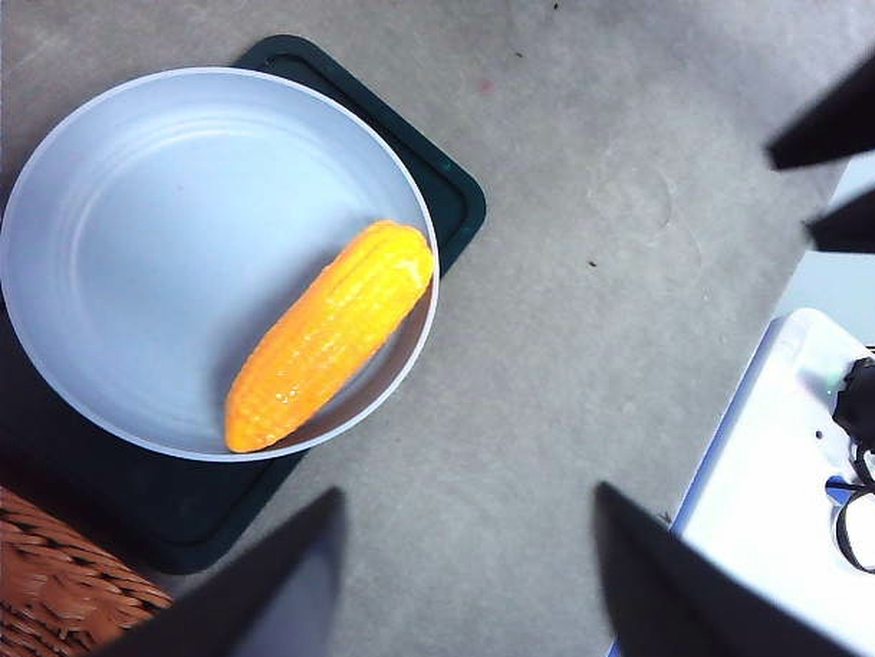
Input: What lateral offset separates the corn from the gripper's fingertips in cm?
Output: left: 6.5
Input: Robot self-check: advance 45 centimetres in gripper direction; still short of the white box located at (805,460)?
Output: no
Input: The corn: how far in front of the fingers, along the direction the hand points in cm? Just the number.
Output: 18.0
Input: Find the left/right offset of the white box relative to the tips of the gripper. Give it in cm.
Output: right: 22.0
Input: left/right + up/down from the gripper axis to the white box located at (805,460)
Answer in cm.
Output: right: 22.0, down: 15.2
